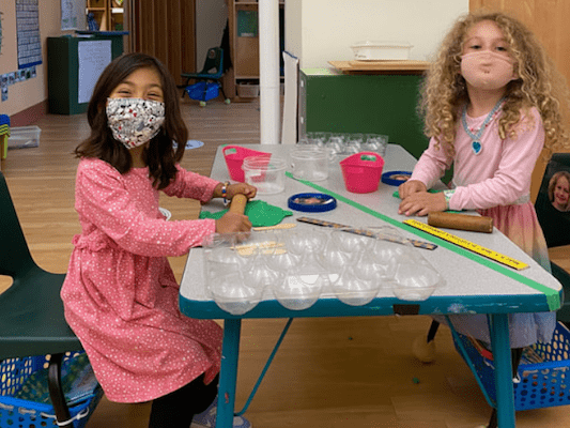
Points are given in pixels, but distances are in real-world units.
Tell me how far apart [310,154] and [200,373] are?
2.47ft

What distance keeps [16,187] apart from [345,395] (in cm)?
347

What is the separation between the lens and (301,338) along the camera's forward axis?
2.59m

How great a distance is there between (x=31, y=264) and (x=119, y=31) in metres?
8.09

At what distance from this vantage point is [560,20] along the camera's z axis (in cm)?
329

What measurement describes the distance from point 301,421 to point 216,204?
0.65 meters

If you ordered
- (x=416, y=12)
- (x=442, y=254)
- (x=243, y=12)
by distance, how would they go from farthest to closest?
1. (x=243, y=12)
2. (x=416, y=12)
3. (x=442, y=254)

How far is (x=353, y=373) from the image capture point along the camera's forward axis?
2304 mm

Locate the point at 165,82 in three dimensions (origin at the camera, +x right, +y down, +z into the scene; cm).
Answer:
(-29, -31, 174)

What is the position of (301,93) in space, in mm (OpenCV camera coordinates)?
(70, -523, 3163)

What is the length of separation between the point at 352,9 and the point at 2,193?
1743 mm

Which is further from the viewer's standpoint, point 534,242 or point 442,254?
point 534,242

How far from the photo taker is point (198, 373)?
5.31 ft

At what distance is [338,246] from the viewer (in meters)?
1.39

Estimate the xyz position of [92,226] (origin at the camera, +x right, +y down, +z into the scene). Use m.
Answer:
(-0.44, 0.03, 1.67)

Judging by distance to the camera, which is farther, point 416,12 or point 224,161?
point 416,12

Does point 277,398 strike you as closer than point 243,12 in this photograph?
Yes

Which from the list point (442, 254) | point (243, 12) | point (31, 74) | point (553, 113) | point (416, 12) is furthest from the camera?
point (243, 12)

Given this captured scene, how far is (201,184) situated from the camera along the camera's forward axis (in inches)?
73.7

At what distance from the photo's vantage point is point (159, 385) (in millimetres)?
1585

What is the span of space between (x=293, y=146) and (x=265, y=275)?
4.16 feet

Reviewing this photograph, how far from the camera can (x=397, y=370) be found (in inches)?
91.3

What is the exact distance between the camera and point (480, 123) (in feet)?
6.28
